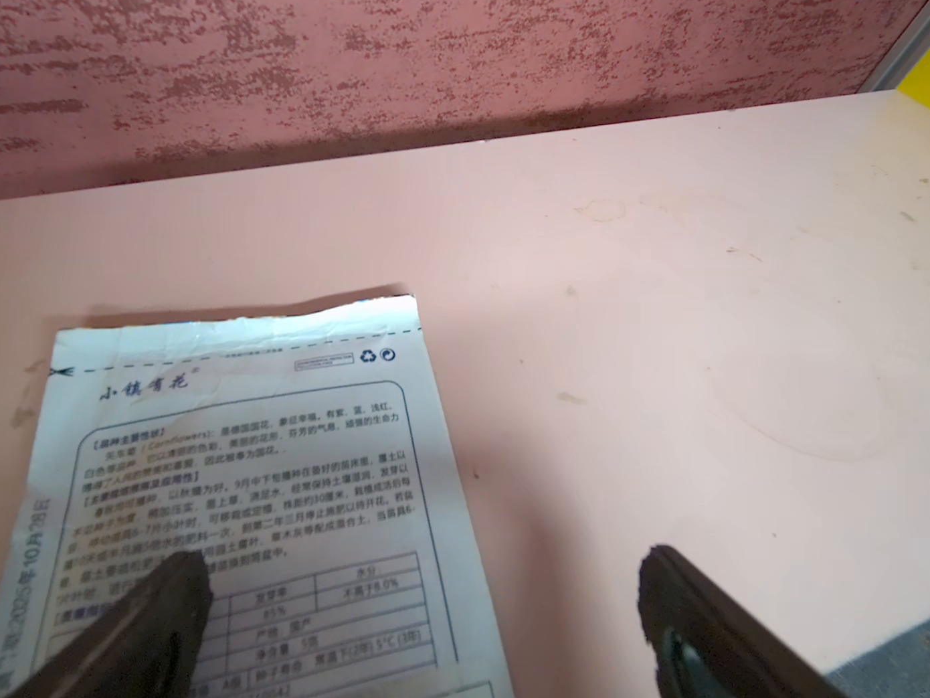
<question>How far must the arm move sideways so the gripper is aligned with the white seed bag located at (243, 460)?
Options: left 1.8 inches | right 1.8 inches</question>
<answer>left 1.8 inches</answer>
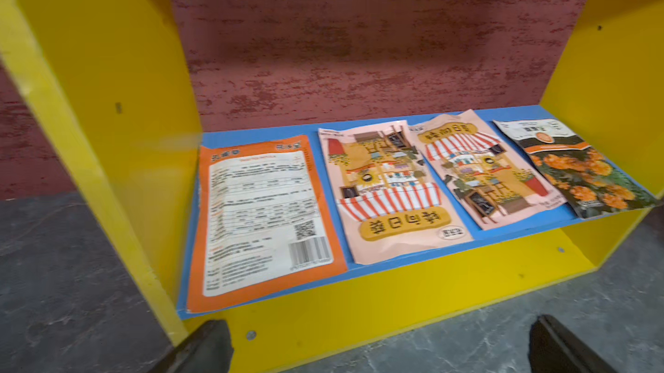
<question>How far must the arm move sideways so the gripper is aligned with the orange-bordered bag located at (264, 216)?
Options: left 3.9 inches | right 3.9 inches</question>
<answer>left 3.9 inches</answer>
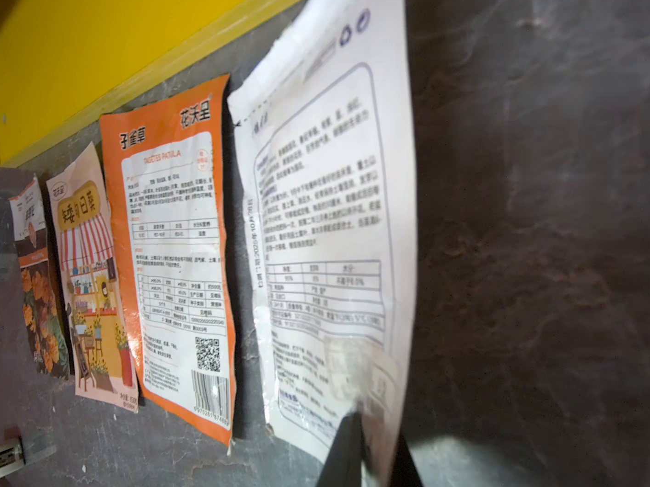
<question>How far must the arm move sideways so the gripper is aligned with the white seed bag located at (327, 216)?</question>
<answer>left 0.5 inches</answer>
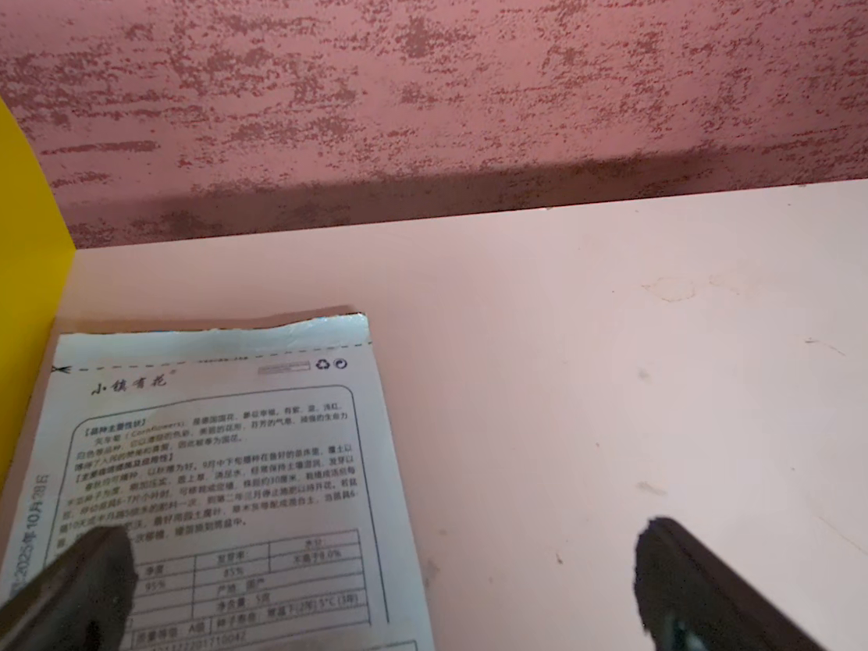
<question>How far must the arm move sideways so the gripper is aligned with the white seed bag located at (221, 475)?
Options: left 1.8 inches | right 1.8 inches</question>
<answer>left 1.8 inches</answer>
